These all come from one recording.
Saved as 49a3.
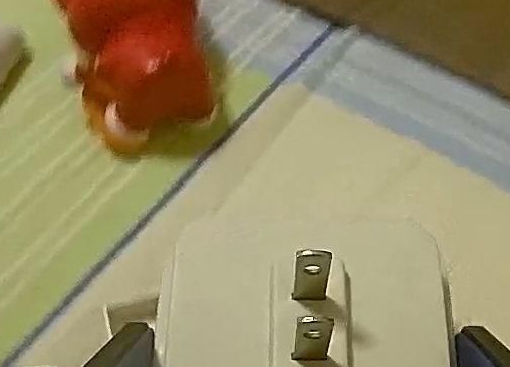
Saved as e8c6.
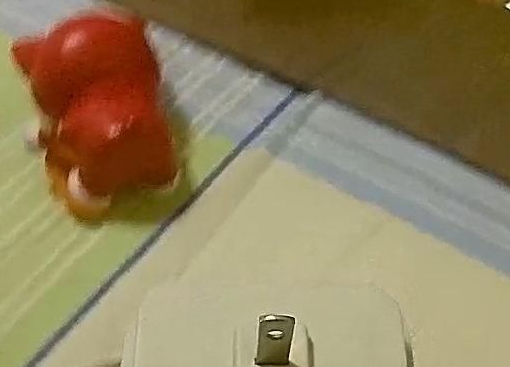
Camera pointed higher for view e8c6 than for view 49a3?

Yes.

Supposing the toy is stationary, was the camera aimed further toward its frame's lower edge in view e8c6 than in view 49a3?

No.

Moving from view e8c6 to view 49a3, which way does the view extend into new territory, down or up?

Down.

